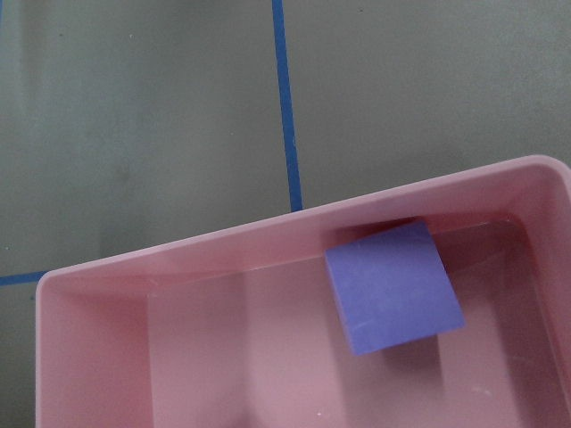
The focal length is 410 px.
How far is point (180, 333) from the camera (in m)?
0.350
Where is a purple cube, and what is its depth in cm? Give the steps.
Pixel: (393, 286)
Edge pixels: (375, 233), (409, 341)
Apparent size = sqrt((409 - 375)**2 + (341 - 233)**2) = 113 px
True size ~ 6.3 cm
Depth = focal length * true size / apparent size = 410 * 6.3 / 113 = 22.9 cm
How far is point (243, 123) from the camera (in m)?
0.371
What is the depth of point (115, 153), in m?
0.424
